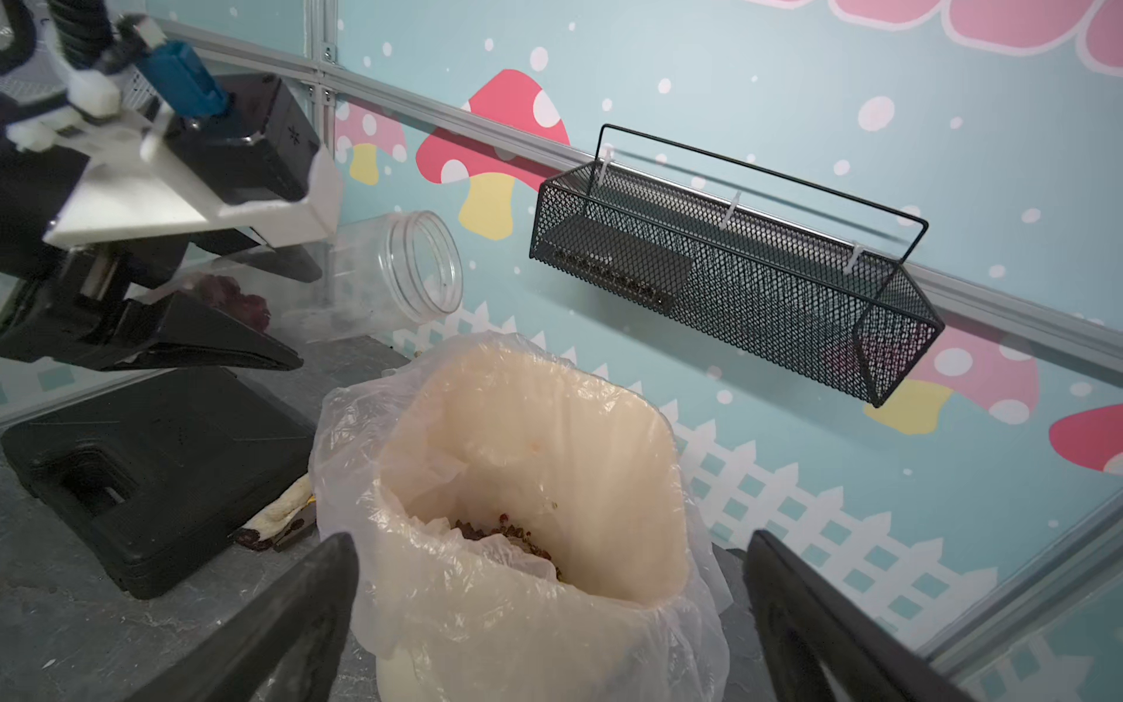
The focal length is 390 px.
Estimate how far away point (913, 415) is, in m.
0.498
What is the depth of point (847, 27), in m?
0.422
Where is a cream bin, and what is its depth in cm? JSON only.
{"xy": [661, 486], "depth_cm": 30.9}
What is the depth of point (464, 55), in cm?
59.5
